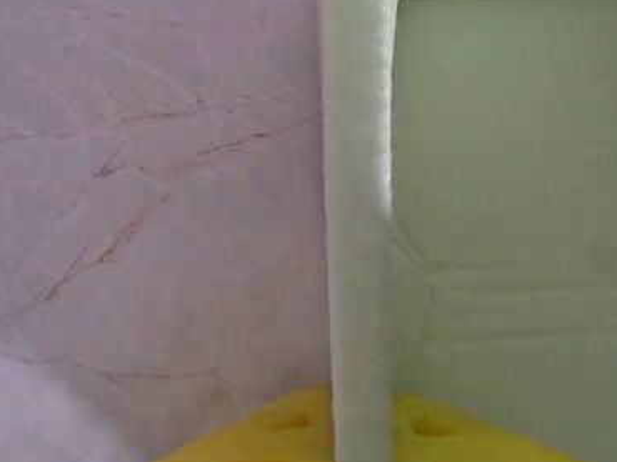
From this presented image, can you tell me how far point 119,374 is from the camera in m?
0.097

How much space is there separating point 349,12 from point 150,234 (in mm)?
56

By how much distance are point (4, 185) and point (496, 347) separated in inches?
2.96

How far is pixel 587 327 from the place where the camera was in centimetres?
10.0

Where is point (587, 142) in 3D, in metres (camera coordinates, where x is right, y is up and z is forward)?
(0.044, 0.014, 0.099)

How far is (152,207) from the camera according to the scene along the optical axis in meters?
0.097

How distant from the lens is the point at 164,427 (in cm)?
9.8

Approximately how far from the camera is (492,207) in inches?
3.87

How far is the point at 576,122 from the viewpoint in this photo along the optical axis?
3.88 inches

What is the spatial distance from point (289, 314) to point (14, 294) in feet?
0.126

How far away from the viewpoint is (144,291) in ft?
0.318

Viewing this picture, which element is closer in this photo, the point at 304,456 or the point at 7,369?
the point at 304,456

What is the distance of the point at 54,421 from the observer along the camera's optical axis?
3.79 inches

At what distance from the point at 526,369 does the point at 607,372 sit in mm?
13

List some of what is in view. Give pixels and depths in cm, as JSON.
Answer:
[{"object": "paper box", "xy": [554, 197], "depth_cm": 9.9}]

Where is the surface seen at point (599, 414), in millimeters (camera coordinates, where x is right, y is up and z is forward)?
(45, -29, 101)

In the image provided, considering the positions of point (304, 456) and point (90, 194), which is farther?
point (90, 194)
